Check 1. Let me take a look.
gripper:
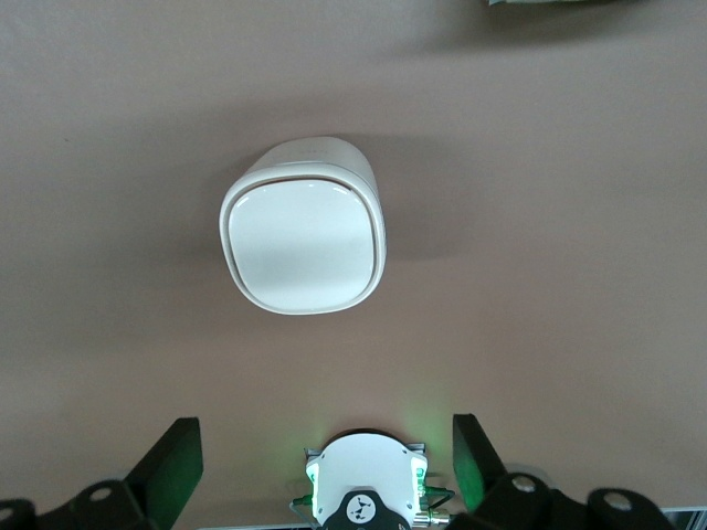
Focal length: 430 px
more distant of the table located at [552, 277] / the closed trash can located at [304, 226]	The table.
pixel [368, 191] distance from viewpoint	325 millimetres.
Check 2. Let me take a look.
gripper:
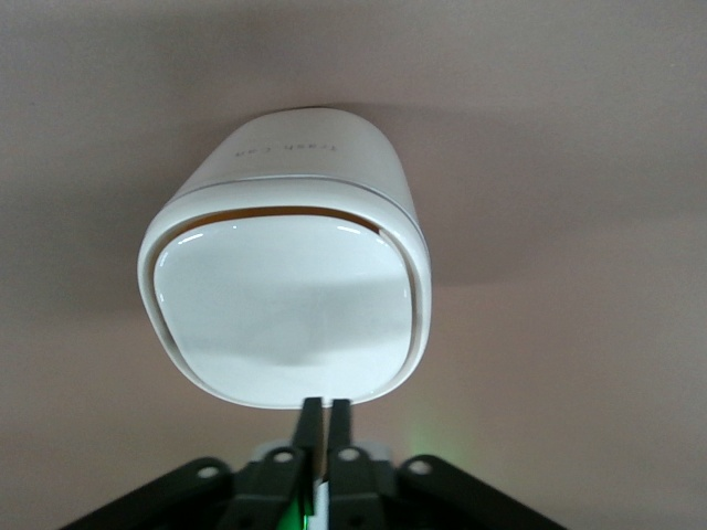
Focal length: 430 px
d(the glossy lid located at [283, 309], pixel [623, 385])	412 millimetres.
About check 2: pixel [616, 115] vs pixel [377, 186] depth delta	99 millimetres.
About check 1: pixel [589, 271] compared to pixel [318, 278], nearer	Pixel [318, 278].
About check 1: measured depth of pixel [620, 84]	409 millimetres.
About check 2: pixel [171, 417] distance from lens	470 millimetres.
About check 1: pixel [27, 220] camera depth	485 millimetres.
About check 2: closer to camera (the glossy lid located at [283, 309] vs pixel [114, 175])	The glossy lid located at [283, 309].
